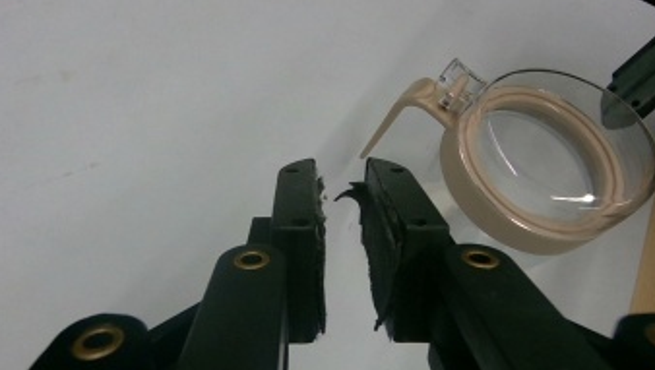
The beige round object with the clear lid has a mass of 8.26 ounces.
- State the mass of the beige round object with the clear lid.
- 8.26 ounces
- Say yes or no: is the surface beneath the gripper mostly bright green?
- No, it's pale grey or white.
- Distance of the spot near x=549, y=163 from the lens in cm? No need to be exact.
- 19 centimetres
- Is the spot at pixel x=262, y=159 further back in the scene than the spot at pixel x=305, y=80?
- no
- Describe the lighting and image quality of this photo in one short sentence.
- The light is dim and even, and the image is a little soft and grainy.
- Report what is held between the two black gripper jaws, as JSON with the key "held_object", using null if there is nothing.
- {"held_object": null}
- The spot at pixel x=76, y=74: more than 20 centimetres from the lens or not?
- yes
